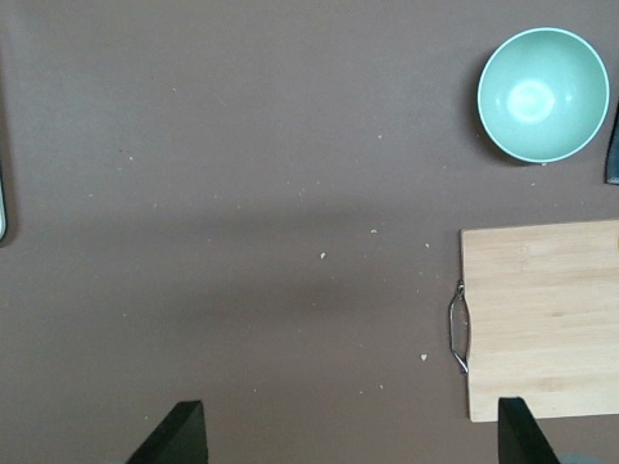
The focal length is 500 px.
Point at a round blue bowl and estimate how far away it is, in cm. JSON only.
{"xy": [543, 91], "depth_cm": 54.0}
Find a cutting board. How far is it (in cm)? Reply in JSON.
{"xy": [569, 323], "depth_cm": 57.9}
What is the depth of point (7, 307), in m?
0.598
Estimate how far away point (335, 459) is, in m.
0.623
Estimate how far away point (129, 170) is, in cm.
57.1
